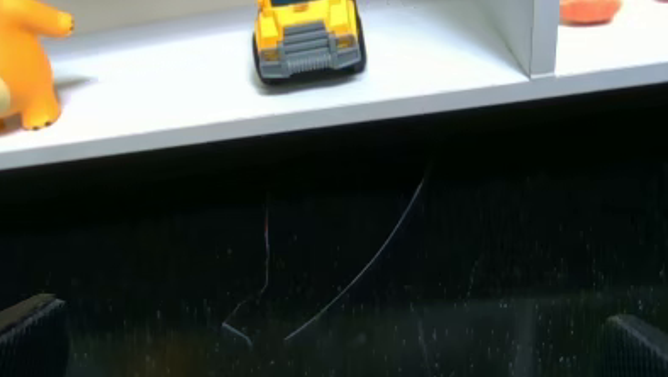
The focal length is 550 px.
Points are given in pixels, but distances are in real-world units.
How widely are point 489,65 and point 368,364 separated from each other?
6.72 inches

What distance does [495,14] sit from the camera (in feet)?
1.107

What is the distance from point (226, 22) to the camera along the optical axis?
0.428 meters

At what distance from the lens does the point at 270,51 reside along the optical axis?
29.7 cm

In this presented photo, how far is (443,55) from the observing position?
12.74 inches

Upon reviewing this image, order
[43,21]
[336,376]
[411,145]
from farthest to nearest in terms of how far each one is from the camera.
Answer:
[411,145], [43,21], [336,376]

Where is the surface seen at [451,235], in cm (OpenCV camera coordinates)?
(7.0, 2.8, 33.5)

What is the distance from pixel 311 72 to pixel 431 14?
111mm

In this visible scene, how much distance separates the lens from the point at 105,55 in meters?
0.415

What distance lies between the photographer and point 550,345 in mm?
266

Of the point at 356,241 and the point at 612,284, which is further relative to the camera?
the point at 356,241

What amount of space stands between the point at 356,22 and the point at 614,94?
0.778 feet

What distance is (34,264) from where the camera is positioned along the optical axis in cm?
37.1

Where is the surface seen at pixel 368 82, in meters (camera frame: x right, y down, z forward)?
(0.019, -0.060, 0.309)

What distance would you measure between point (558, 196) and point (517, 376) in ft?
0.448

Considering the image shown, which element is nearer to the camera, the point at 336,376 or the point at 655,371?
the point at 655,371

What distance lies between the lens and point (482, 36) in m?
0.335

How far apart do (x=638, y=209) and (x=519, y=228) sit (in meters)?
0.069

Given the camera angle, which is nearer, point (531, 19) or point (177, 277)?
point (531, 19)

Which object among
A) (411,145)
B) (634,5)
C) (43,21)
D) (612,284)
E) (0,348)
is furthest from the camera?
(411,145)

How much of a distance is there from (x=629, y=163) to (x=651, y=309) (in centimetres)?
12.3

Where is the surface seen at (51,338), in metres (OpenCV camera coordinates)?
(-0.049, 0.026, 0.092)

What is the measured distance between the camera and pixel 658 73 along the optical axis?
28.0cm
